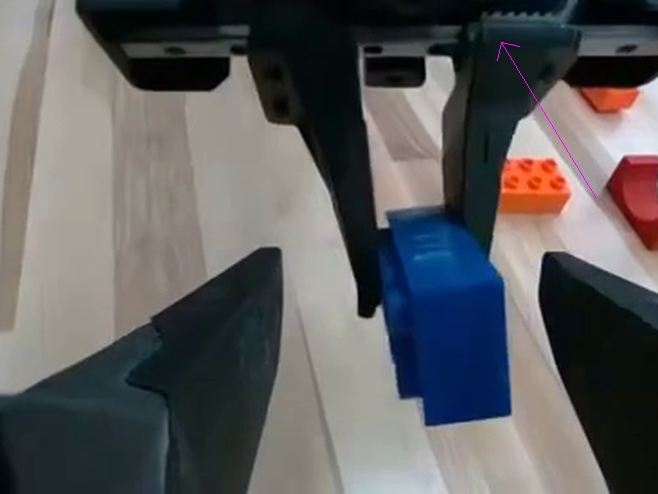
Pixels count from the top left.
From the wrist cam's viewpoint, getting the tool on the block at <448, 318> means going down.
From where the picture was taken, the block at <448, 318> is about 12 cm away.
